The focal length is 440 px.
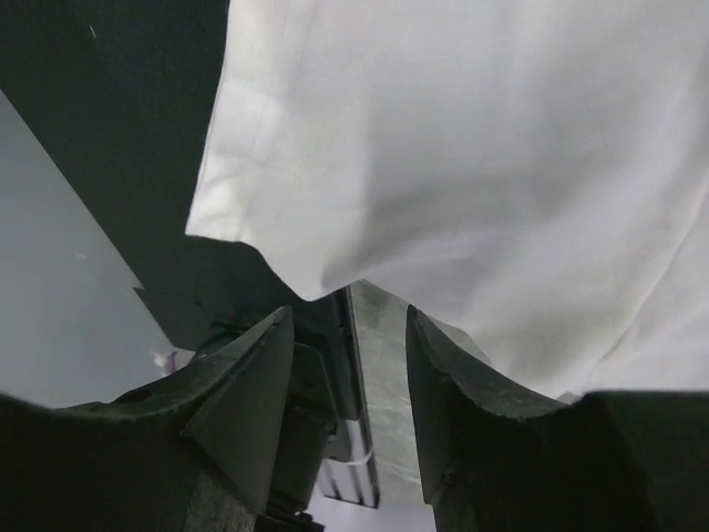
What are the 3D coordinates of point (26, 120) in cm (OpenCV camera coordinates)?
(-13.1, -5.6, 16.7)

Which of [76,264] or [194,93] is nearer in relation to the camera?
[194,93]

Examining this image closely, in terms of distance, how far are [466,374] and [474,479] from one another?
1.20 inches

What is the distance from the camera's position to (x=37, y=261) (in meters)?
0.255

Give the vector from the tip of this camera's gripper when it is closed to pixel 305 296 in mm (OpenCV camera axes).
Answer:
(-21, -4, 49)

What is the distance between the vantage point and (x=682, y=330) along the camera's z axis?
170 millimetres

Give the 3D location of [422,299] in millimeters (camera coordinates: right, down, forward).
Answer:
(27, 16, 196)

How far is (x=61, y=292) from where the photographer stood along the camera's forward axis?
0.279 m

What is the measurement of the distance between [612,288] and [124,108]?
188 mm

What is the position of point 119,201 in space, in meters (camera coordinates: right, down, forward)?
(-0.107, -0.027, 0.190)

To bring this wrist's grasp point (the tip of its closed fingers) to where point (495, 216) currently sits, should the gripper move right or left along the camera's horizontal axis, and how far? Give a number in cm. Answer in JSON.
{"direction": "right", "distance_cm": 5.1}

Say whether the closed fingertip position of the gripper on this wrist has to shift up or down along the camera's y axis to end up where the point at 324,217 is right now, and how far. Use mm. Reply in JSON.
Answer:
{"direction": "up", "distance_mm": 37}

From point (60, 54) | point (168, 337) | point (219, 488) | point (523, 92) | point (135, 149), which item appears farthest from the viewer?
point (168, 337)

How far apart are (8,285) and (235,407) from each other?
11.93 inches

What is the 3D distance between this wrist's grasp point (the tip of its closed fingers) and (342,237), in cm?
4.1

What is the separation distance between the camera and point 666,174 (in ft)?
0.408

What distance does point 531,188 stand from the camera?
13.9 cm

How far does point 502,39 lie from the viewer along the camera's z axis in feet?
0.357

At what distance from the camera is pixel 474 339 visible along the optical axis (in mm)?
209

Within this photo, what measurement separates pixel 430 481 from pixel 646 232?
108 mm

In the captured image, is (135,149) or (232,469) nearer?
(232,469)

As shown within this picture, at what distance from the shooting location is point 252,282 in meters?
0.213

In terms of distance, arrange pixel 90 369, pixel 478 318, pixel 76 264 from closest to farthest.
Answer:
pixel 478 318 → pixel 76 264 → pixel 90 369

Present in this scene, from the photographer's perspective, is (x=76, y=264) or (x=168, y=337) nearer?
(x=76, y=264)

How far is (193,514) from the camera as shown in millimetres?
70

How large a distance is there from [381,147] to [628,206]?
8.0cm

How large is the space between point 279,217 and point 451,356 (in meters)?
0.101
